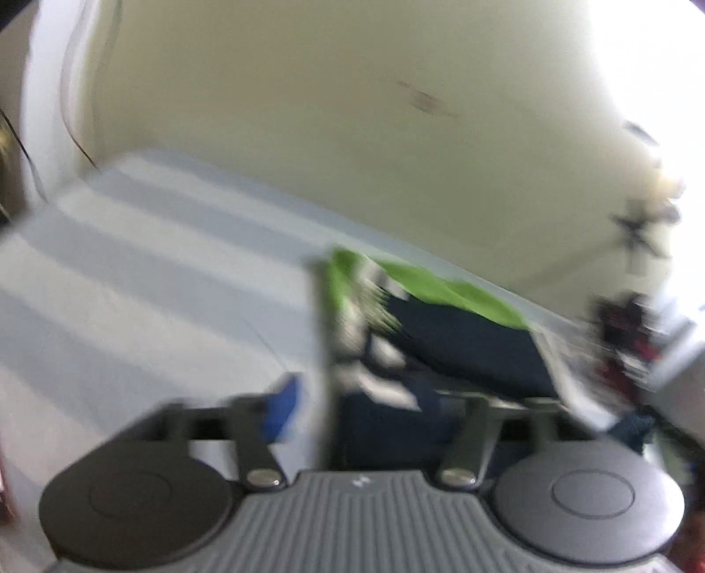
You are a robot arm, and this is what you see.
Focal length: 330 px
> What's the as-the-crow-flies distance from the point at (131, 273) to the point at (168, 427) in inches? Return JSON.
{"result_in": 11.2}
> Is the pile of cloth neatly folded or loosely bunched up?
Loosely bunched up
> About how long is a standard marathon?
A standard marathon is about 42.2 kilometres long.
> Need to know how much deeper the point at (556, 241) is than the point at (168, 427). (Unit: inches) Return JSON.
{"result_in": 19.1}
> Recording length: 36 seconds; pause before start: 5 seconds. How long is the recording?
36 seconds
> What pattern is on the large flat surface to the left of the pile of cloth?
It has wide grey and white stripes.
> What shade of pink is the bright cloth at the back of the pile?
It isn't pink; it's green.
> The point at (131, 273) closer than 20 inches to the lens? Return JSON.
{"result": true}
> Would the point at (291, 342) be more than 20 inches from the camera in this shot? Return JSON.
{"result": false}
